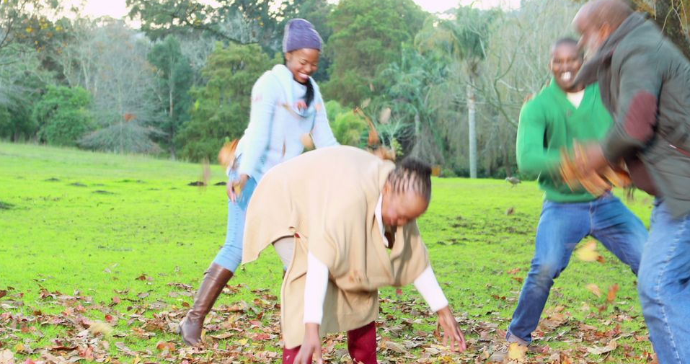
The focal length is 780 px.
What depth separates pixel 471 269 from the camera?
10.3 m

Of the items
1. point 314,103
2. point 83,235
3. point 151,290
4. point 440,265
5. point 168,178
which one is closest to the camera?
point 314,103

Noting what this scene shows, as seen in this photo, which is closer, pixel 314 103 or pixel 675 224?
pixel 675 224

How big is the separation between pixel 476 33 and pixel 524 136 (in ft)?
71.9

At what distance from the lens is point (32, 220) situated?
46.2ft

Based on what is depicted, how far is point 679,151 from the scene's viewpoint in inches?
138

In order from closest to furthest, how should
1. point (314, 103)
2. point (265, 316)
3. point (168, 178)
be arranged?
1. point (314, 103)
2. point (265, 316)
3. point (168, 178)

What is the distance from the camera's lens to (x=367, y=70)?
36.4 metres

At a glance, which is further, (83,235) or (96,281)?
(83,235)

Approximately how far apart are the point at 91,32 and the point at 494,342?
96.7 ft

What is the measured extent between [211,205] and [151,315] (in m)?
11.7

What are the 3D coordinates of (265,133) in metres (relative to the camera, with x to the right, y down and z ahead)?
(-0.51, -0.31, 5.00)

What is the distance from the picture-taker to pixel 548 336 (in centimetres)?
596

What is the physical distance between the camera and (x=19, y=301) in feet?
23.5

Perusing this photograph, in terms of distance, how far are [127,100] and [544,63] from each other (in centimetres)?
1602

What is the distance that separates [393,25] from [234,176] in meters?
33.7

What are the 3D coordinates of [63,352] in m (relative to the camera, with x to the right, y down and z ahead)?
(-1.92, 1.16, 5.28)

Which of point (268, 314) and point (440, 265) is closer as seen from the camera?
point (268, 314)

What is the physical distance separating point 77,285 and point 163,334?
114 inches

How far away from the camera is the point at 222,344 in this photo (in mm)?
5525

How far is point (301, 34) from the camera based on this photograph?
15.9ft

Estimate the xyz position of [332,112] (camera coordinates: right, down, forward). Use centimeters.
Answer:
(-45, -259, 2882)

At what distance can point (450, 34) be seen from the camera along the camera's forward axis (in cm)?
2805
